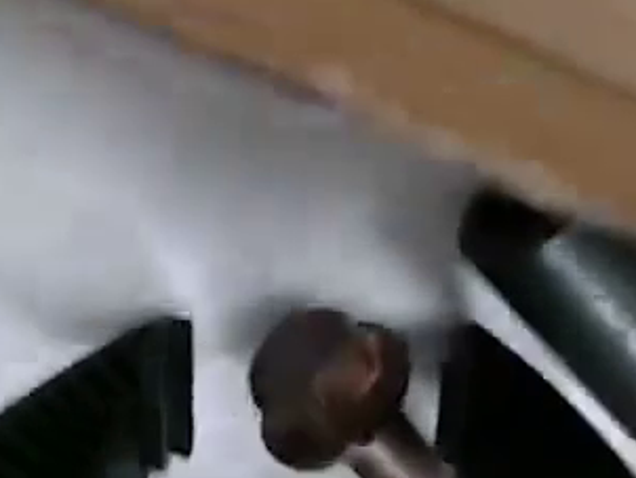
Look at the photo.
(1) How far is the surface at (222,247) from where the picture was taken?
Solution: 11.7 cm
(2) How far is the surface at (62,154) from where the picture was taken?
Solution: 11.0 cm
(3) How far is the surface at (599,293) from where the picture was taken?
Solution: 11.4 cm
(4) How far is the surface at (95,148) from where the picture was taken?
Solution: 11.0 cm
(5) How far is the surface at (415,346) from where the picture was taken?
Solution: 12.5 cm
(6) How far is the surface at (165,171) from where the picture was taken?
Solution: 11.2 cm
